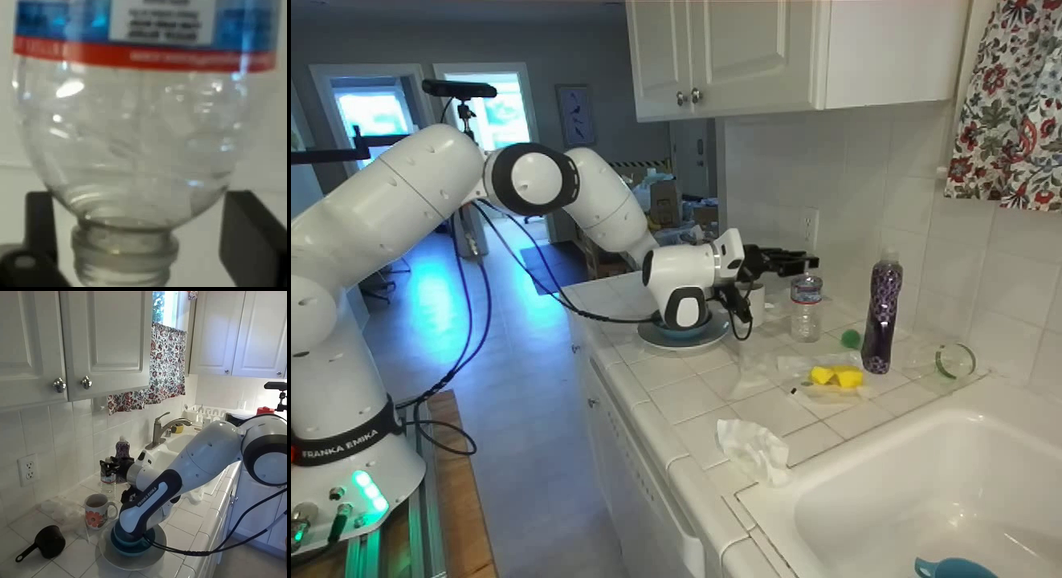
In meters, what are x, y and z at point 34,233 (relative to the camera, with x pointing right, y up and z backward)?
(-0.025, -0.021, -0.137)

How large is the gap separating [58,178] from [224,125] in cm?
3.9

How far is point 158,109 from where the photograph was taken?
0.125m

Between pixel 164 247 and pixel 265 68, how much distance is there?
0.049m

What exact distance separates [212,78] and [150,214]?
35mm

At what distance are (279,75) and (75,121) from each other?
0.742 ft

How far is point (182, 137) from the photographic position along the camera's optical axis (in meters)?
0.129

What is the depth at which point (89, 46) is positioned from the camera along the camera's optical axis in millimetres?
121

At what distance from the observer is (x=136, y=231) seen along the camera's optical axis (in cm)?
14.4

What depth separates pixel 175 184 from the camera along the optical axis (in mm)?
136

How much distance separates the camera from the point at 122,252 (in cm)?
14.6

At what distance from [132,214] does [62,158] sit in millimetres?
21

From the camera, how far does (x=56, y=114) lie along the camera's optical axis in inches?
5.12

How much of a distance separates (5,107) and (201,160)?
0.776 ft

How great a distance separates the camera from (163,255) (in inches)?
5.90

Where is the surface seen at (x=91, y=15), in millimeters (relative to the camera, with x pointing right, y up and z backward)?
(-10, 25, -119)

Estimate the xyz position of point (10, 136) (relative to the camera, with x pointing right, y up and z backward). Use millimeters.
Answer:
(-80, 4, -354)

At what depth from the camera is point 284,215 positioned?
0.355 meters
